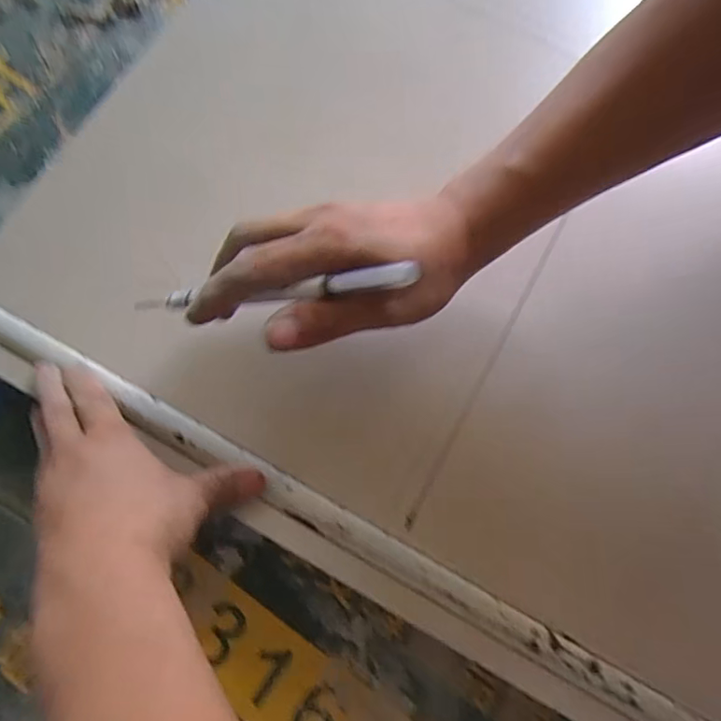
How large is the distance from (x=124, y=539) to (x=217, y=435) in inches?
4.80

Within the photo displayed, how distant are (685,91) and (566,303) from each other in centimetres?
20.1

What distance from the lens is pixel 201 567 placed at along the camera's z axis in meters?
0.382

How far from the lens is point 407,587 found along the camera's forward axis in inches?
13.05

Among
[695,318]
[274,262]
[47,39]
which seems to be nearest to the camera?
[274,262]

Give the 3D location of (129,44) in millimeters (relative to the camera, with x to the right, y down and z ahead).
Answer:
(-213, -292, 482)

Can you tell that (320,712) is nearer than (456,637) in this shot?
No

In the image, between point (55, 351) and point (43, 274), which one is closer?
point (55, 351)

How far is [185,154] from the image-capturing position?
0.471 metres

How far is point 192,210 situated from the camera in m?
0.487

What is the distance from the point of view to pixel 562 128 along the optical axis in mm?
268

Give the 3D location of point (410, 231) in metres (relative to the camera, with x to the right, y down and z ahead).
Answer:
(0.026, -0.069, 0.276)

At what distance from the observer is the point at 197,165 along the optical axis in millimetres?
475

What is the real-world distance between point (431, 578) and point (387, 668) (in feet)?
0.305

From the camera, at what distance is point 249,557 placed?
15.15 inches

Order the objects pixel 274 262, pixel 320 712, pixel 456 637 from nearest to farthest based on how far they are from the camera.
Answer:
1. pixel 274 262
2. pixel 456 637
3. pixel 320 712

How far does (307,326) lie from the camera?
0.268 meters

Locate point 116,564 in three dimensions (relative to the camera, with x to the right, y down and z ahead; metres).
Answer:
(-0.101, 0.085, 0.217)

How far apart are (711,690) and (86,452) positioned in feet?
1.294

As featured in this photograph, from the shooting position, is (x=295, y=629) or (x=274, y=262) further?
(x=295, y=629)

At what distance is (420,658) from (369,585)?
0.286 ft

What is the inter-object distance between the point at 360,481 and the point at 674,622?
0.713 feet

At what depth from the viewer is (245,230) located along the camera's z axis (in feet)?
0.910
